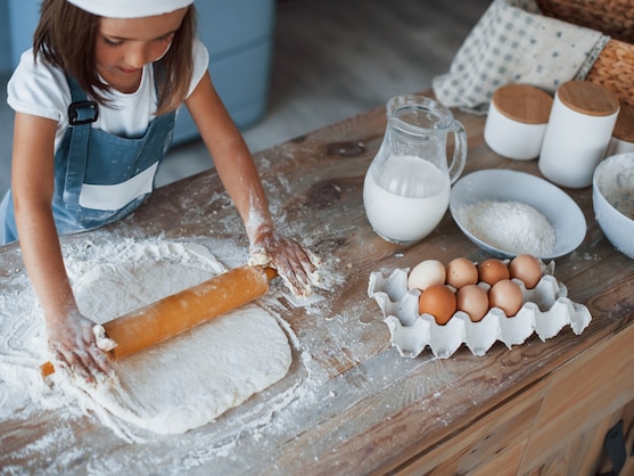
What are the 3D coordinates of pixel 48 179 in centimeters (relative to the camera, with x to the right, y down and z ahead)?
(-37, -8, 104)

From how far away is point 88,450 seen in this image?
2.99ft

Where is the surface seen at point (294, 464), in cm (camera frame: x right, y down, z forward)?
(-3, 28, 92)

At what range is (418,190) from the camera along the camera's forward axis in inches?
47.5

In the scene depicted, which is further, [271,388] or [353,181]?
[353,181]

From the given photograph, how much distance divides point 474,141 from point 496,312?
0.55 m

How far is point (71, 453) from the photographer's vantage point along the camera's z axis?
905mm

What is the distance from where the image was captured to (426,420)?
998 mm

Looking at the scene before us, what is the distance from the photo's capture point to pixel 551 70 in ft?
5.19

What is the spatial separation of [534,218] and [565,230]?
0.06 meters

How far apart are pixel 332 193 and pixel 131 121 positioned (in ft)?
1.28

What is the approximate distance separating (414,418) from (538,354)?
0.79 feet

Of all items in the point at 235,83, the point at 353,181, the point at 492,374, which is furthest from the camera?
the point at 235,83

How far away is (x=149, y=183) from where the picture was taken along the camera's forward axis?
1287 millimetres

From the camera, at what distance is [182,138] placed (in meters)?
2.58

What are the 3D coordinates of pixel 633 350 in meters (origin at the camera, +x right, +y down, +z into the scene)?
(0.56, 0.20, 1.34)

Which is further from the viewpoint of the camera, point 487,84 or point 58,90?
point 487,84

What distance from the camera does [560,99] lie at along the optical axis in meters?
1.41

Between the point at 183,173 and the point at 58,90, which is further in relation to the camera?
the point at 183,173

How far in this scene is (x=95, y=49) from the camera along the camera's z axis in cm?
101

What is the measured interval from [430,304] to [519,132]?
0.54m

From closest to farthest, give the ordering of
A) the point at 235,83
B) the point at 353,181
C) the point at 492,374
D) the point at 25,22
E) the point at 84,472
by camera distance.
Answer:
the point at 84,472, the point at 492,374, the point at 353,181, the point at 25,22, the point at 235,83

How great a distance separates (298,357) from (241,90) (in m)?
1.72
